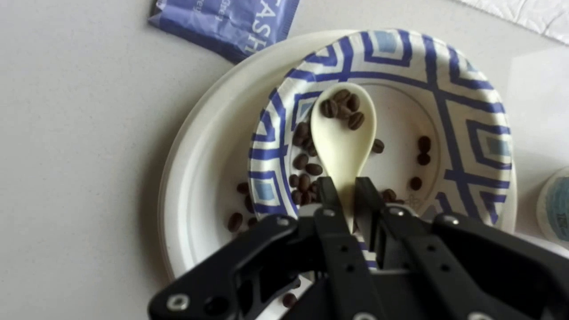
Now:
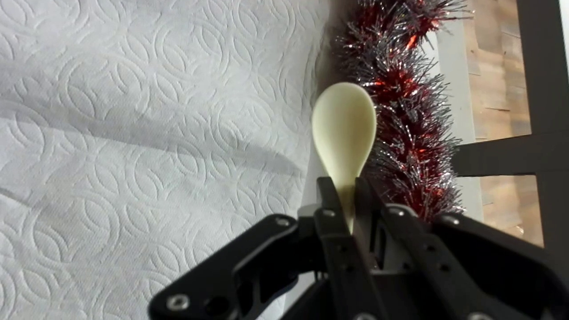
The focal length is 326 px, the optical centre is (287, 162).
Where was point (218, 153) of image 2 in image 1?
out of view
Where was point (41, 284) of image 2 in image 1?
out of view
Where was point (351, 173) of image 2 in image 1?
moved
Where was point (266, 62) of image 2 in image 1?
out of view
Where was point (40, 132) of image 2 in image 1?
out of view
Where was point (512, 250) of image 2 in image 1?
on the gripper
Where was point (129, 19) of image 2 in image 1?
out of view
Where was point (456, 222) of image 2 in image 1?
on the gripper
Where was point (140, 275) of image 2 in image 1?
out of view
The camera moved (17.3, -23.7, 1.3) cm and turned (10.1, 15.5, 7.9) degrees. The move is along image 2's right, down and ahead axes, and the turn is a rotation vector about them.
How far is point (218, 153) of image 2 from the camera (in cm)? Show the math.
Match in image 1: out of view, so can't triangulate
Depth ≈ 27.2 cm
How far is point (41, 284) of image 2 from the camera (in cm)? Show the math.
Match in image 1: out of view, so can't triangulate
Depth ≈ 22.2 cm
